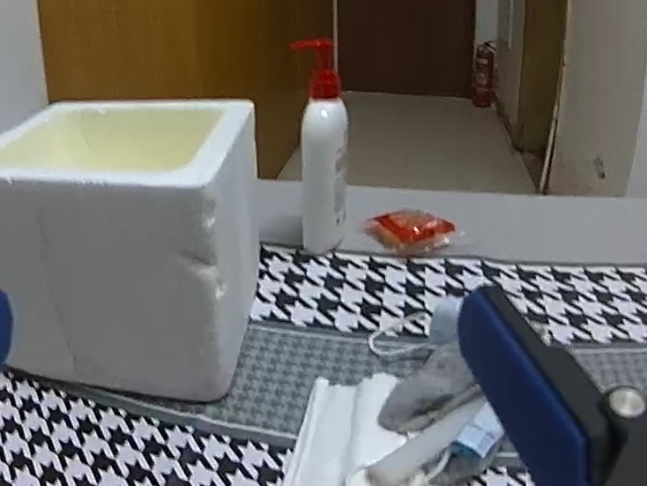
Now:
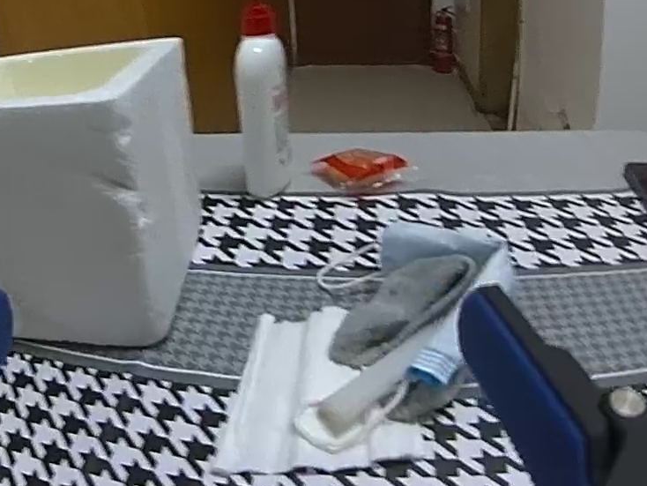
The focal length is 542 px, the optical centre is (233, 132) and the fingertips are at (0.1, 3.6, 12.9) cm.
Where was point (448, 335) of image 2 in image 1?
[490, 413]
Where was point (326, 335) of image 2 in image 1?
[377, 402]
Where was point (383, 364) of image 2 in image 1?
[429, 434]
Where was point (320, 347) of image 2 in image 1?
[371, 413]
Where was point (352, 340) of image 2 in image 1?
[400, 409]
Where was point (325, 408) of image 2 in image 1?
[374, 472]
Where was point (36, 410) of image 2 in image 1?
[102, 457]
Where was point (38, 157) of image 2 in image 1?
[122, 230]
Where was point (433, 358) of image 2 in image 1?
[475, 434]
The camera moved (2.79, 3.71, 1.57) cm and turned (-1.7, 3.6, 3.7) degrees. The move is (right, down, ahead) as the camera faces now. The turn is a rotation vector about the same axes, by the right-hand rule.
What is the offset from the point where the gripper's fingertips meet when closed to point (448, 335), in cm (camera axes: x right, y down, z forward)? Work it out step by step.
Same point in image 1: (490, 413)
Lens distortion: too large to triangulate
Estimated depth: about 23.9 cm
Right of the camera: about 10.6 cm
Down from the camera: about 10.0 cm
Offset = (right, down, depth) - fingertips = (10.6, 10.0, 23.9) - (0.1, 3.6, 12.9) = (10.5, 6.4, 11.0) cm
If I closed now, would that point be between the fingertips? no
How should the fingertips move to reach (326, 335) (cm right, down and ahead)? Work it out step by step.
Same point in image 1: (377, 402)
Lens distortion: too large to triangulate
Estimated depth: about 30.3 cm
Right of the camera: about 5.5 cm
Down from the camera: about 12.1 cm
Offset = (right, down, depth) - fingertips = (5.5, 12.1, 30.3) - (0.1, 3.6, 12.9) = (5.4, 8.5, 17.4) cm
If I closed now, would that point be between the fingertips? no
